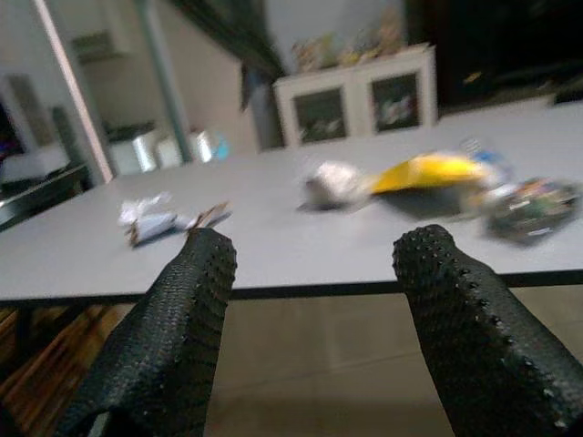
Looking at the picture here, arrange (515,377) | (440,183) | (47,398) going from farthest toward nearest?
(47,398) > (440,183) > (515,377)

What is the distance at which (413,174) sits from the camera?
402mm

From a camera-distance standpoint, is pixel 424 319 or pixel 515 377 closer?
pixel 515 377

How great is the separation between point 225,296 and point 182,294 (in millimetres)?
25

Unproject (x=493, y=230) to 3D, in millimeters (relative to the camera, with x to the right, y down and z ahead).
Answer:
(193, 15, 349)

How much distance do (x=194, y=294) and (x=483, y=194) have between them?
369 millimetres

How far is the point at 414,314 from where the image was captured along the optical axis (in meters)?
0.094

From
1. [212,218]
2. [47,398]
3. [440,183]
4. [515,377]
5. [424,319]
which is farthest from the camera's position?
[47,398]

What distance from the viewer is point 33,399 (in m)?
0.866

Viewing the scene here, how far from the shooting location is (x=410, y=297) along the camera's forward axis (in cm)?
9.8

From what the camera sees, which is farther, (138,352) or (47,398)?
(47,398)

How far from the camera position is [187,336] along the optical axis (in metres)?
0.064

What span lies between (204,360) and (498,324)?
54 millimetres

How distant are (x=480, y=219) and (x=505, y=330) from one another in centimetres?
34.8

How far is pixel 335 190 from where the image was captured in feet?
1.540

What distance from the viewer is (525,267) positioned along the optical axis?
0.286 meters

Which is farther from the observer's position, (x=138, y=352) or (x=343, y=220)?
(x=343, y=220)

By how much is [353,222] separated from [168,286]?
377mm

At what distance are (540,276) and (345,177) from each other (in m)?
0.257

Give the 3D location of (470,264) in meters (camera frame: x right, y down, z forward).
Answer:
(0.038, 0.010, 0.078)

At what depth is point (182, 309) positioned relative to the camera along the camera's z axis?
0.217ft

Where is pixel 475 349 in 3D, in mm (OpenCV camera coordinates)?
(33, 24, 66)

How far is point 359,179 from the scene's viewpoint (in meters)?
0.495
